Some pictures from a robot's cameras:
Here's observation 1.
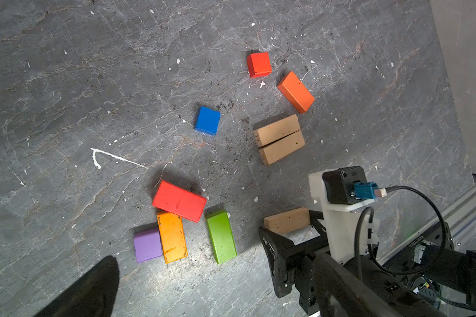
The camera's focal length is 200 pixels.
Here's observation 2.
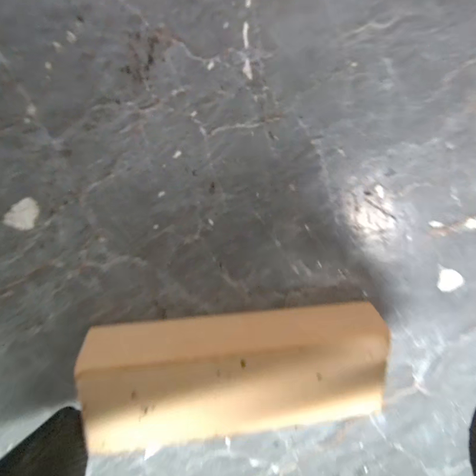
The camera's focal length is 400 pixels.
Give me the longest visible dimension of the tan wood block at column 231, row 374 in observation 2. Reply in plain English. Physically, the tan wood block at column 231, row 374 in observation 2 is about 74 mm in length.
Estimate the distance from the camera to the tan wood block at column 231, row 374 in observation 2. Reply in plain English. The camera sees the tan wood block at column 231, row 374 in observation 2 at a depth of 94 mm.
